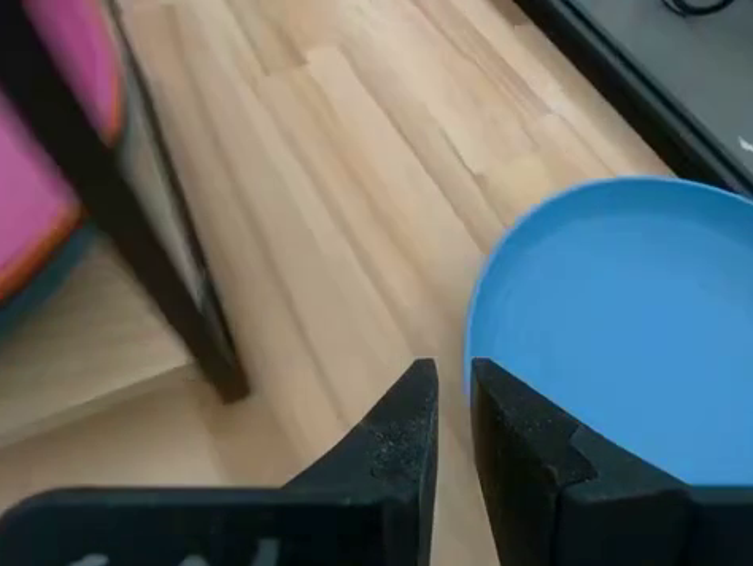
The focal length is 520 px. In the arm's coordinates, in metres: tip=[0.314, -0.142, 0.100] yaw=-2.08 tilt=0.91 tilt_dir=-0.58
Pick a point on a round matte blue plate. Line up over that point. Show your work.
Round matte blue plate: at (699, 350)
Going straight down, the gripper lands at: (411, 481)
Offset right in the picture: about 0.136 m
Offset up in the picture: about 0.061 m
Picture right, in the arm's axes = (cos(yaw), sin(yaw)) = (cos(-2.08), sin(-2.08)) = (-0.487, -0.873)
Picture up, in the arm's axes = (-sin(yaw), cos(yaw)) = (0.873, -0.487)
Move = offset right * picture right + offset up * picture up = 0.136 * (-0.487, -0.873) + 0.061 * (0.873, -0.487) = (-0.013, -0.148) m
New position = tip + move = (0.314, -0.142) + (-0.013, -0.148) = (0.301, -0.290) m
Length of the move = sqrt((-0.013)^2 + (-0.148)^2) = 0.149 m
Lined up to begin with (within 0.02 m)? 0.149 >= 0.02, so no
